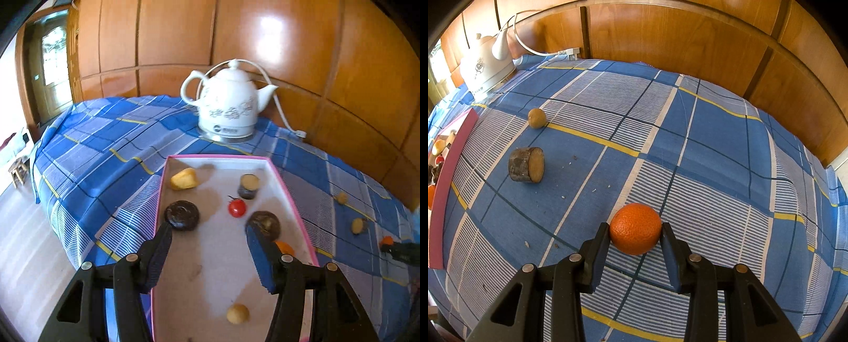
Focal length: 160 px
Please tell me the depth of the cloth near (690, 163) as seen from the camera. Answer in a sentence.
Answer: The cloth near (690, 163) sits about 16.4 cm away.
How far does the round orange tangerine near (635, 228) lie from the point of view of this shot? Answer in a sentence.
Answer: That's 10.3 cm.
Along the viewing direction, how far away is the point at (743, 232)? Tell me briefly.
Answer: Approximately 13.4 cm.
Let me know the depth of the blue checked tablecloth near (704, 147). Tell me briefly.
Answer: About 17.5 cm.
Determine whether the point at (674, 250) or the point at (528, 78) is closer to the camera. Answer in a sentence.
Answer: The nearer one is the point at (674, 250).
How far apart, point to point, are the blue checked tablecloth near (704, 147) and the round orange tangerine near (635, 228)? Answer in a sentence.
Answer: The distance is about 13.0 cm.
